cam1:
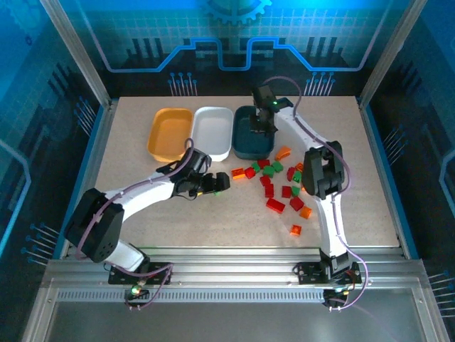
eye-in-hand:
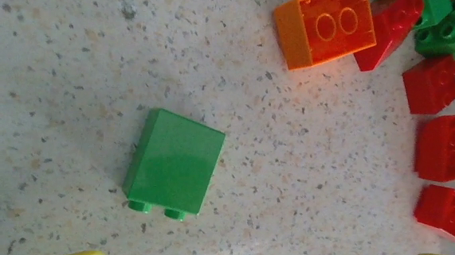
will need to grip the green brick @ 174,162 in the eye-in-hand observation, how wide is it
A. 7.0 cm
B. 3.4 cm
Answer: B
